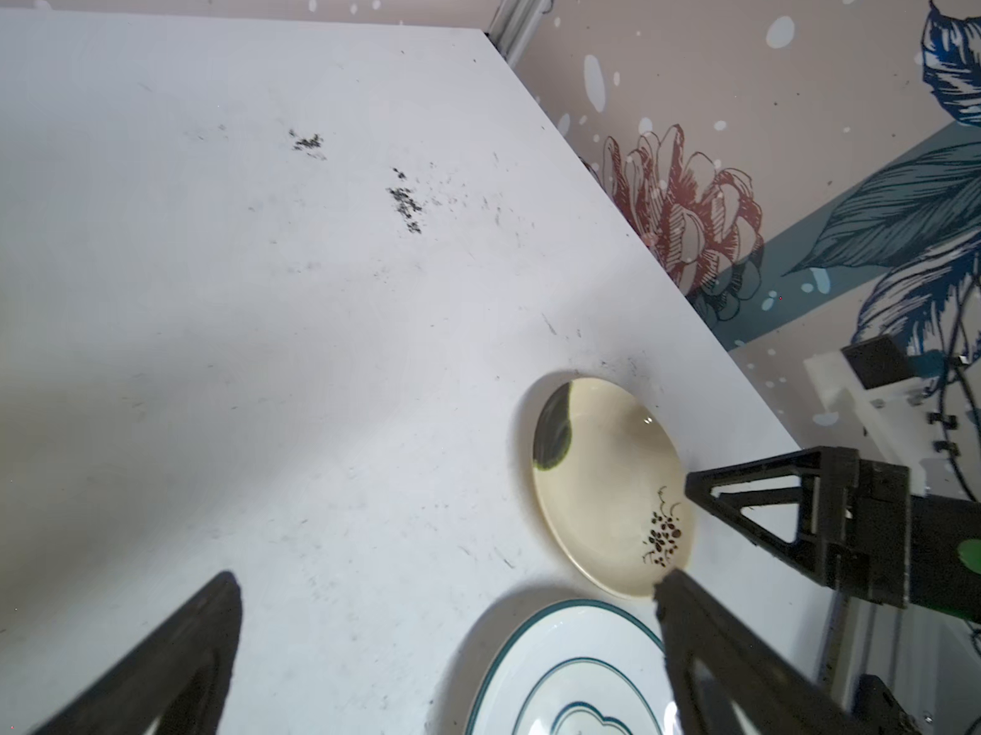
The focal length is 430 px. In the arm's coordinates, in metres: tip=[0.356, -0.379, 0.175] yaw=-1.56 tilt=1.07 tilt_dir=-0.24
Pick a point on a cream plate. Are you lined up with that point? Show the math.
Cream plate: at (615, 505)
Where the gripper would land if it went straight down: (312, 613)
Gap right in the picture ≈ 0.219 m
Gap up in the picture ≈ 0.070 m
Picture right, in the arm's axes = (cos(yaw), sin(yaw)) = (cos(-1.56), sin(-1.56)) = (0.011, -1.000)
Picture up, in the arm's axes = (-sin(yaw), cos(yaw)) = (1.000, 0.011)
Move = gap right × picture right + gap up × picture up = 0.219 × (0.011, -1.000) + 0.070 × (1.000, 0.011) = (0.072, -0.218) m
Target = tip + move = (0.356, -0.379) + (0.072, -0.218) = (0.428, -0.597) m
Distance to move = √(0.072² + (-0.218)²) = 0.230 m
Lined up (within 0.02 m)? 0.230 ≥ 0.02, so no
